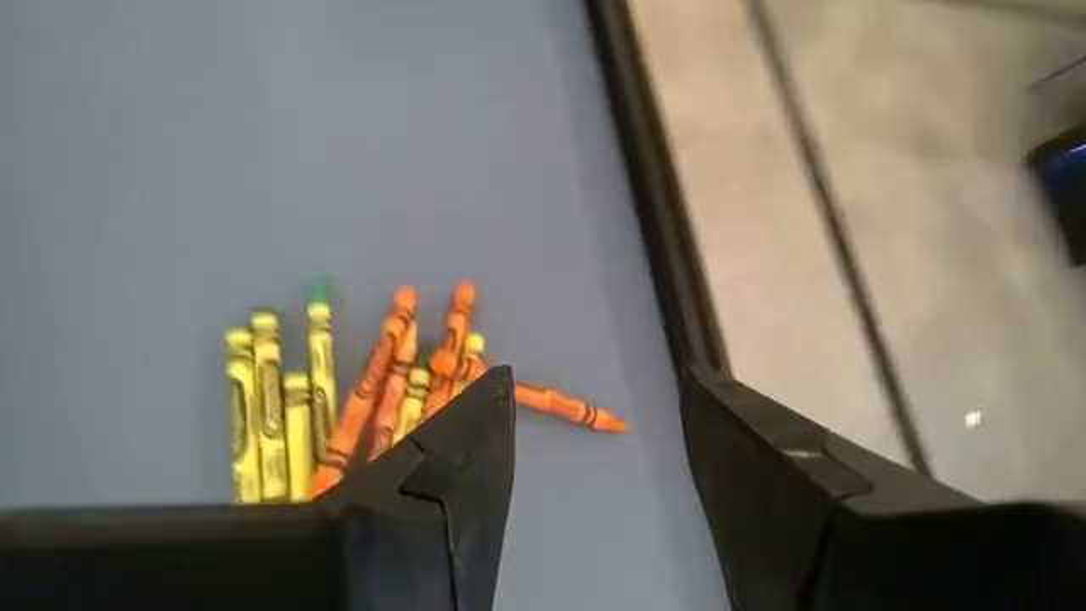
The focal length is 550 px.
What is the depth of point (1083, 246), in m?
2.03
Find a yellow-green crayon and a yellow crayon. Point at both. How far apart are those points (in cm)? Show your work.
Yellow-green crayon: at (323, 362), depth ≈ 20.8 cm
Yellow crayon: at (265, 321), depth ≈ 20.5 cm
Gap in the image plane ≈ 2.6 cm
Depth gap = 20.8 − 20.5 = 0.3 cm
Total distance = √(gap in the image plane² + depth gap²) = √(2.6² + 0.3²) = 2.6 cm
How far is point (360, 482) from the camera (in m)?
0.06
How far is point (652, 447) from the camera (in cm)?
25.1
